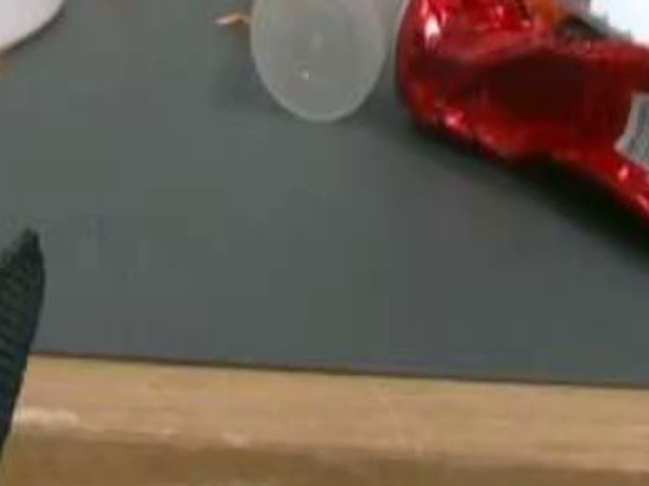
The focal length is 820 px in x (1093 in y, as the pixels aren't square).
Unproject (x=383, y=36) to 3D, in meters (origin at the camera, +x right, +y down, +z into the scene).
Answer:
(0.024, -0.064, 0.333)

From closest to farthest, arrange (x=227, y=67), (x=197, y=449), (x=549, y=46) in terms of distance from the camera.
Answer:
(x=197, y=449)
(x=549, y=46)
(x=227, y=67)

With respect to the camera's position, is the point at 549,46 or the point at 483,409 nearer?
the point at 483,409

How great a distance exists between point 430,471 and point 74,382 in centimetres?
9.6

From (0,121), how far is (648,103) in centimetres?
25.6

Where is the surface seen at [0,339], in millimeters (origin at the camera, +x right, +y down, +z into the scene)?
(-40, 9, 101)

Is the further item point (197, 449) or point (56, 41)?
point (56, 41)

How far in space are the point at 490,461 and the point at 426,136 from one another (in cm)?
15.2

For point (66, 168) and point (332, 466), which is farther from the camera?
point (66, 168)

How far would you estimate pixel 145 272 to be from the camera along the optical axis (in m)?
0.264

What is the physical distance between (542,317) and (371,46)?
0.123 meters

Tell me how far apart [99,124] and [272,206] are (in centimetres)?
9.3

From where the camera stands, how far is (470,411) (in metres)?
0.222

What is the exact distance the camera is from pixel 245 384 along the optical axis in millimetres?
227

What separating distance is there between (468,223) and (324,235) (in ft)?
0.170

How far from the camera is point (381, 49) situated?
33.5cm

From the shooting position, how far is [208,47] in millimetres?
412

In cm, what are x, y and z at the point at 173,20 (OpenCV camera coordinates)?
(-8.3, -9.1, 44.0)

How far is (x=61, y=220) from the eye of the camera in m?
0.285

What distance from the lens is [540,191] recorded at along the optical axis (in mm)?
309

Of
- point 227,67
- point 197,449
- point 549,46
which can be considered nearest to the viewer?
point 197,449

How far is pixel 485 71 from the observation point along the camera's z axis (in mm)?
311

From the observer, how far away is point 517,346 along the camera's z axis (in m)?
0.242
